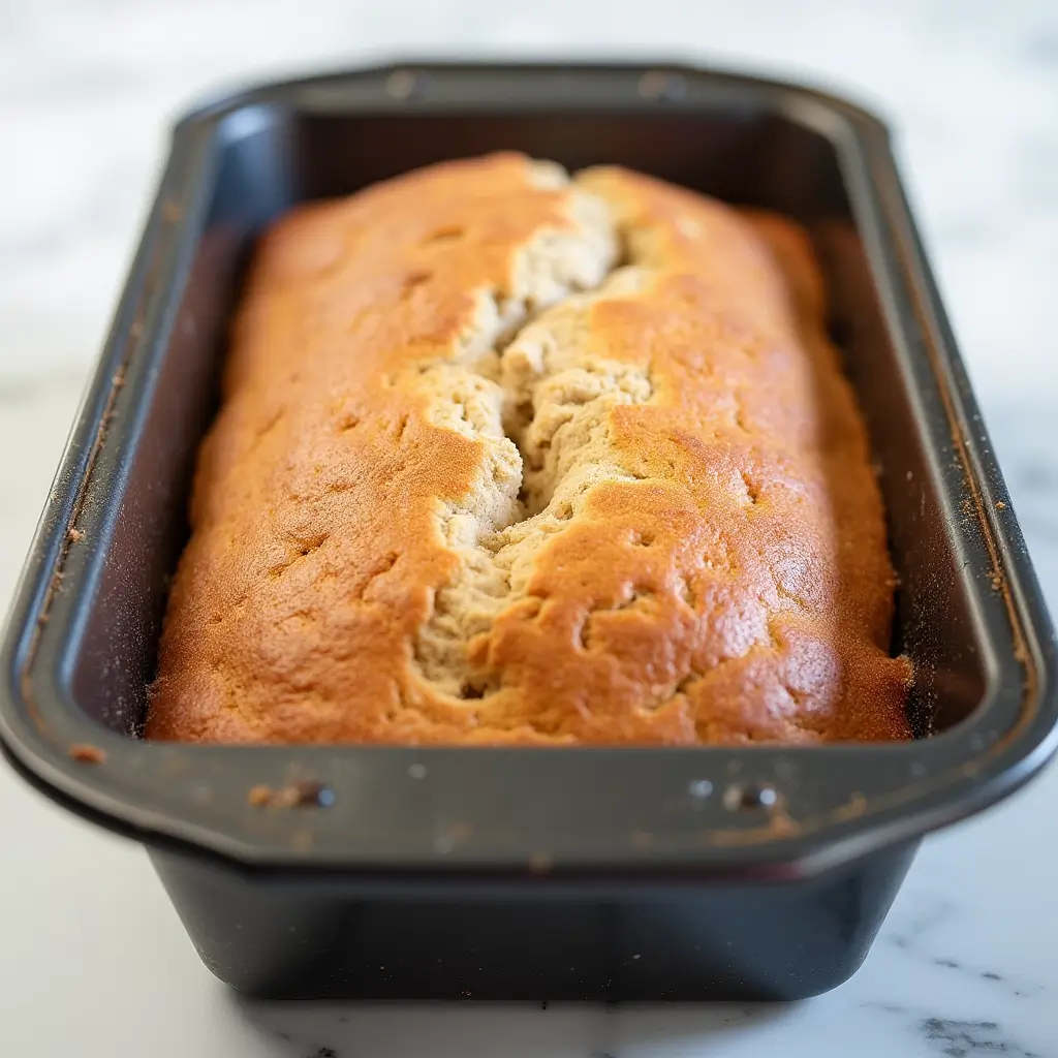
Compare the depth of point (7, 359) and point (240, 691). Which is farther?
point (7, 359)
Compare the depth of the baked bread loaf near (532, 481) and point (676, 156). Which is farther?
point (676, 156)
Not the pixel distance, the real one: how far is the baked bread loaf near (532, 481) from point (692, 180)? (in inches) Roughly is fine.
5 inches
